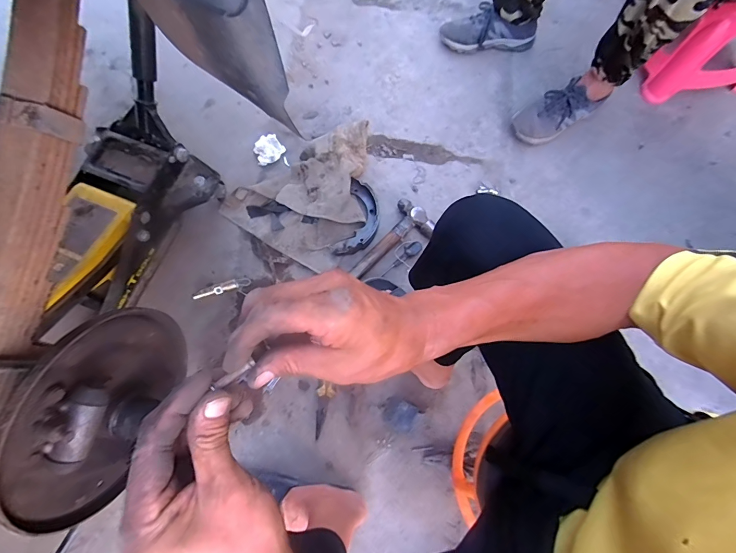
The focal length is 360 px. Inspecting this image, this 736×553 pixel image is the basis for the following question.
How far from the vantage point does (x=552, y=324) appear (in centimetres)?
31.4

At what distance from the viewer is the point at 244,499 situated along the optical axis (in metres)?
0.213

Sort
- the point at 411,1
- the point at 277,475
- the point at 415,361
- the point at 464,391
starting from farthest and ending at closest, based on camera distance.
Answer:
the point at 411,1 → the point at 464,391 → the point at 277,475 → the point at 415,361

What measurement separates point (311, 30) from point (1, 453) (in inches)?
45.96

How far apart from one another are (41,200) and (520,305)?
47.0 cm

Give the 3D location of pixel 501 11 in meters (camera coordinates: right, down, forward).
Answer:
(0.347, -0.686, 0.935)

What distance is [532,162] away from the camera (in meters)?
0.951

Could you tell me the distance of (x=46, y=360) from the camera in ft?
1.076

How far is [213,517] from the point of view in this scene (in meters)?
0.203

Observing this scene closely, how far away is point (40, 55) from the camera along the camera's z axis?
13.55 inches

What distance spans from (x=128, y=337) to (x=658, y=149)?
1282mm

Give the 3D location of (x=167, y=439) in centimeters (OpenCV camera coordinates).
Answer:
(-11.7, 9.4, 21.0)

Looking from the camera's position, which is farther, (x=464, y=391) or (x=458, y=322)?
(x=464, y=391)

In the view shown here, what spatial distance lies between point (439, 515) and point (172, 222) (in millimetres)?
892

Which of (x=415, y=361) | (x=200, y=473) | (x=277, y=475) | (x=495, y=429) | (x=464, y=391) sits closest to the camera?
(x=200, y=473)

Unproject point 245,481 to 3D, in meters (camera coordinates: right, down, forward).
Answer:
(-0.075, 0.126, 0.222)

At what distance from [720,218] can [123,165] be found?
4.670ft

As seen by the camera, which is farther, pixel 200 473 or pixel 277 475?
pixel 277 475

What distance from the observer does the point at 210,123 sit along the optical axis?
0.973 metres

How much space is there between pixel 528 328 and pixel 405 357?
12.4 cm

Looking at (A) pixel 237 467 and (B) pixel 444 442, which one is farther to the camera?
(B) pixel 444 442

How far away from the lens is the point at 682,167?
96.6 cm

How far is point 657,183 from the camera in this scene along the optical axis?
37.54 inches
